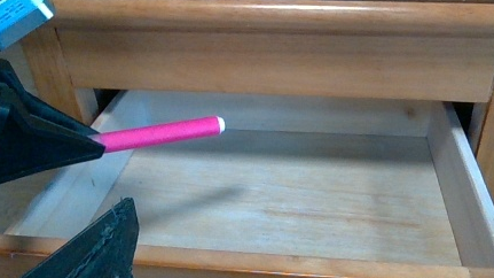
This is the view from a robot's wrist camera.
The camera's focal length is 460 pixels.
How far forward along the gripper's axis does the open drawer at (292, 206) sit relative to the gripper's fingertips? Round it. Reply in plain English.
To be level with the open drawer at (292, 206), the gripper must still advance 26 centimeters.
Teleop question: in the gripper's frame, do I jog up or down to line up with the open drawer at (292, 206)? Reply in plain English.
In the gripper frame, pointing straight at the open drawer at (292, 206) requires the gripper to move down.
